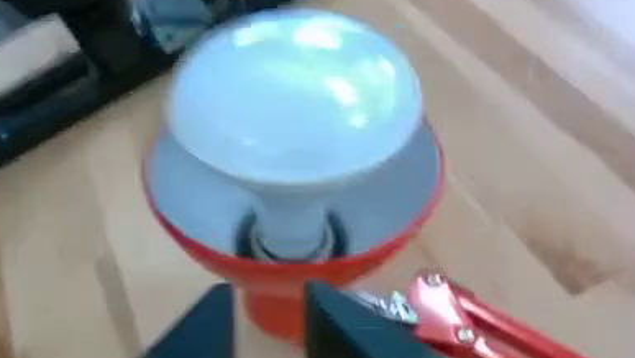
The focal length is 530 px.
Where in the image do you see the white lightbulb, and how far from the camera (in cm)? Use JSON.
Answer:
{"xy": [297, 96], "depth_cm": 18.6}

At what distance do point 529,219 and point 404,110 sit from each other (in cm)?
17.4

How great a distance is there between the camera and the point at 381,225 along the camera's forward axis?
7.83 inches

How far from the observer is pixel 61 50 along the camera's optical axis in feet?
1.756

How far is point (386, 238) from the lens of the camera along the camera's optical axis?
19.8cm

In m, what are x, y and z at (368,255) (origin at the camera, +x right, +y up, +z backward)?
(0.018, -0.028, -0.196)

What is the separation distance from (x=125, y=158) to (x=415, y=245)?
0.792 feet

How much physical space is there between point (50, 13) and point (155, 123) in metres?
0.114

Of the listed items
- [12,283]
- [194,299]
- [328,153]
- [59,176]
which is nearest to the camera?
[328,153]

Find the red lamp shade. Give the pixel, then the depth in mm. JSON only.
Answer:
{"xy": [271, 278], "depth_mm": 196}

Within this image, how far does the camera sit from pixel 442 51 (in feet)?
1.367

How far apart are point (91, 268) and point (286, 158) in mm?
260

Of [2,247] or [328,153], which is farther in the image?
[2,247]

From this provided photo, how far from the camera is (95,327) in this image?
34.2 centimetres

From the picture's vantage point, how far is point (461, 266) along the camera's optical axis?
0.319 m

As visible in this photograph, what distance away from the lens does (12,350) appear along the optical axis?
1.132ft

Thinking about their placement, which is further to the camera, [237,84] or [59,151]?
[59,151]

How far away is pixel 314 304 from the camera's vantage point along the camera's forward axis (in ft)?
0.317

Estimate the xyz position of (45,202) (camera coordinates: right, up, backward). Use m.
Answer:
(-0.225, -0.019, -0.418)
